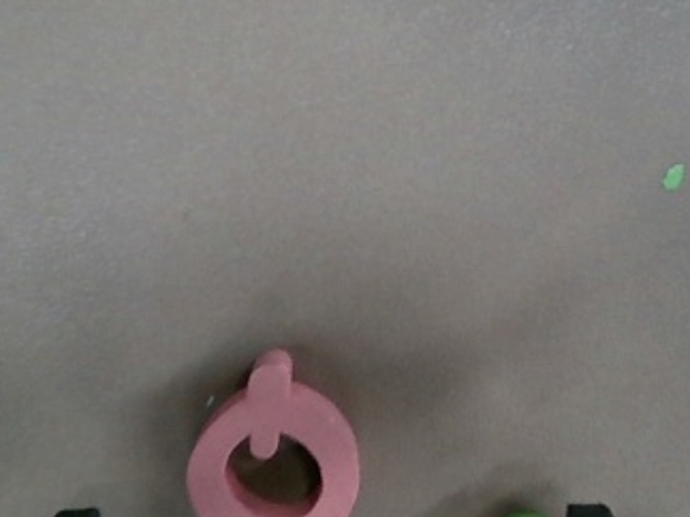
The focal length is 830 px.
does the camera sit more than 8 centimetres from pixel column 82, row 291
Yes
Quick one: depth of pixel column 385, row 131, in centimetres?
Approximately 15.6 centimetres.
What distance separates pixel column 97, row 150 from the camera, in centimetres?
Roughly 16.0 centimetres.
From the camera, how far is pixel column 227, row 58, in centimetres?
That's 15.5 centimetres.
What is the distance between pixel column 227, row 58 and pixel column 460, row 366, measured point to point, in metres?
About 0.075 metres apart.
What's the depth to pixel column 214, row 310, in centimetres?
I'd estimate 16.5 centimetres.
